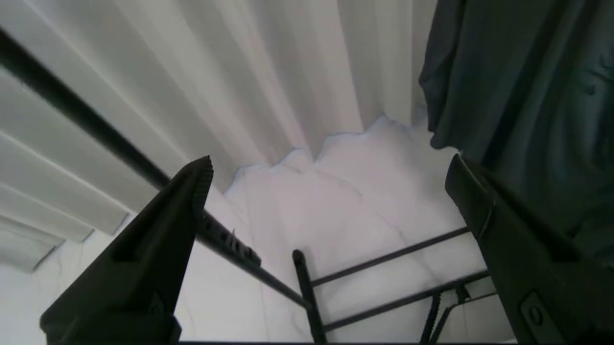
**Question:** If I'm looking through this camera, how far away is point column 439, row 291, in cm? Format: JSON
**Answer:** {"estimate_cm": 93.5}

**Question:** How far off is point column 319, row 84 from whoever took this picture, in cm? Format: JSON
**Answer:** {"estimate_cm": 113.4}

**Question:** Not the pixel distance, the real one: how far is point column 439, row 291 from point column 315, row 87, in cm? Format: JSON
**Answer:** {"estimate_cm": 79.3}

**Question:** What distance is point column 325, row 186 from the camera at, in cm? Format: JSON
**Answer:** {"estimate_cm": 125.9}

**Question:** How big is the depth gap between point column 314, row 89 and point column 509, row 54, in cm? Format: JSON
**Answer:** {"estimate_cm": 71.0}

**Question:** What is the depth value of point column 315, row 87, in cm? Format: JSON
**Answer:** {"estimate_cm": 113.9}

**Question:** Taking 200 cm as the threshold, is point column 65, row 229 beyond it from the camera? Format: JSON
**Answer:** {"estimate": false}

